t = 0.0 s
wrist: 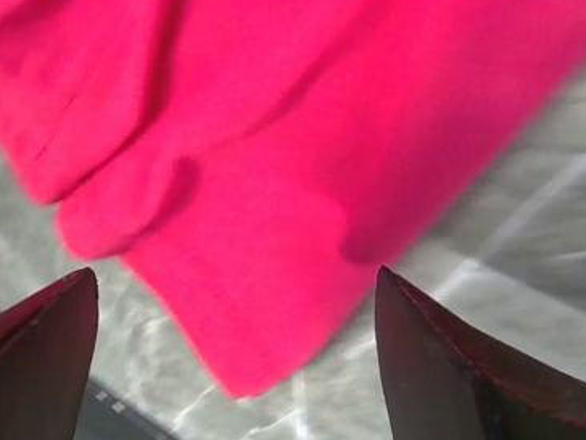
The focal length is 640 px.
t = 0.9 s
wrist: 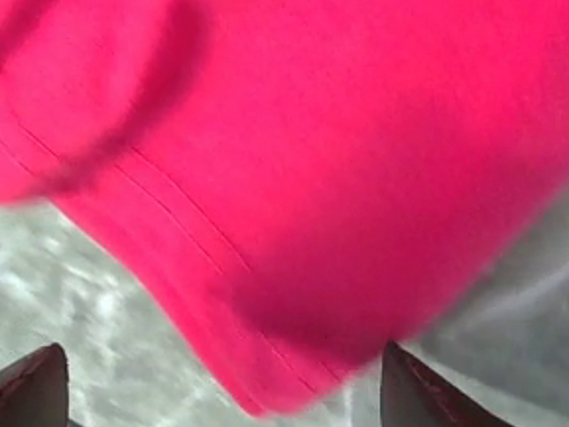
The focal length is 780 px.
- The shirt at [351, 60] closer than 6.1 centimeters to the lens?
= No
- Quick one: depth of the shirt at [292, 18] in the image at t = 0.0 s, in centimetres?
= 15
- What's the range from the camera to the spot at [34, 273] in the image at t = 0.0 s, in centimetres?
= 29
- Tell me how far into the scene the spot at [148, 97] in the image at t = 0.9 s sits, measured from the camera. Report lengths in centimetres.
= 15
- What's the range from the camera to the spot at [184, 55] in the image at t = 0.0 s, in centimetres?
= 18
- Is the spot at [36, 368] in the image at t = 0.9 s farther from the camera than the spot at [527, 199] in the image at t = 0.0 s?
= No
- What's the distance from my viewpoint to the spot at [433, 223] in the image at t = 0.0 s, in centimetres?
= 16
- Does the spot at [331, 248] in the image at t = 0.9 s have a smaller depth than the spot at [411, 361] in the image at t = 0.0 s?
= No
